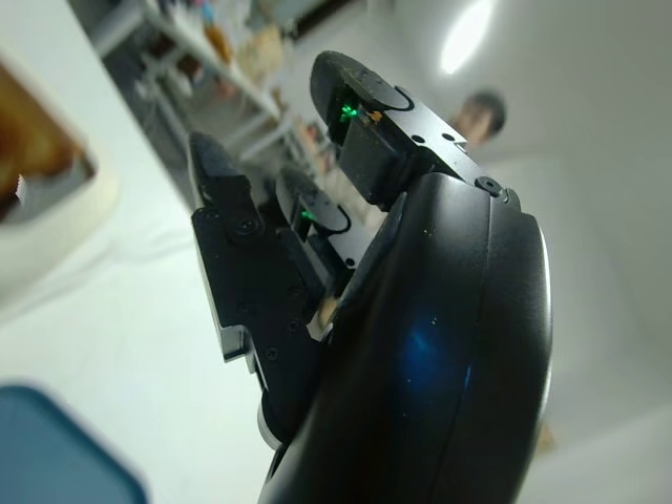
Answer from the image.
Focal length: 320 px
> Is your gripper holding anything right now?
No, nothing visible.
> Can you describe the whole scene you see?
A black robotic gripper with small green lights fills the middle of the view, above a white surface. A blurry brown item in a pale container is at the left, and part of a blue object shows at the lower left. In the blurred background there is a person, cluttered shelving or tables, and a bright ceiling light.
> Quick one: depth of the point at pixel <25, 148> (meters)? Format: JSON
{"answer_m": 0.164}
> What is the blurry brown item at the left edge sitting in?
It is in a pale, cream-coloured container on the white surface.
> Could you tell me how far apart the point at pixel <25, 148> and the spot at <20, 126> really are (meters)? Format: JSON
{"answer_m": 0.014}
